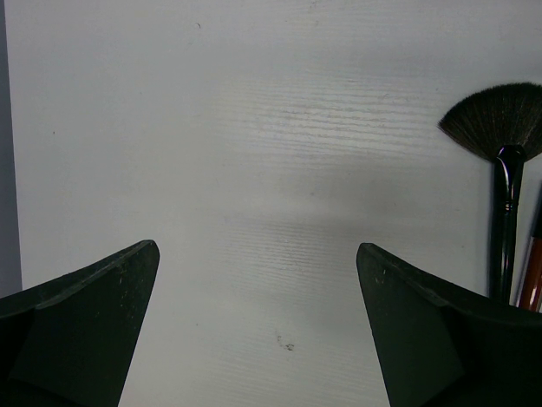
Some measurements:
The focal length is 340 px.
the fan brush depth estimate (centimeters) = 21.5
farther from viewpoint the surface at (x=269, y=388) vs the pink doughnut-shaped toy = no pink doughnut-shaped toy visible
